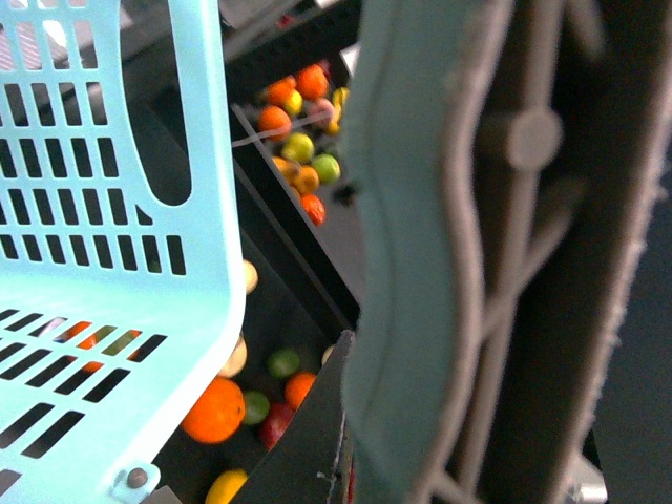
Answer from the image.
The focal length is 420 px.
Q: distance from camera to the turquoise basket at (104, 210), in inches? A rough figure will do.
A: 10
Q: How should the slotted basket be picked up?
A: Grip it gently but firmly by its rim or handle opening, keeping it level so nothing tips out.
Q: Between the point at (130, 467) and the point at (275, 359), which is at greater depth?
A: point at (275, 359)
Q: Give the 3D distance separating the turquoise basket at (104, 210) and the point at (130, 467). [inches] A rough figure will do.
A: 6
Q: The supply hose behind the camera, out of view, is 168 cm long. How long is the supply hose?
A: The supply hose is 168 cm long.
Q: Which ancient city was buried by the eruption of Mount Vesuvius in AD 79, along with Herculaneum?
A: Pompeii was buried along with Herculaneum.
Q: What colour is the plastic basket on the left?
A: It is a light turquoise.
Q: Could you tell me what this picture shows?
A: A close-up, tilted view shows a slotted plastic basket beside a blurry ribbed gripper finger, with colourful round fruit-like items scattered on a dark surface behind them.
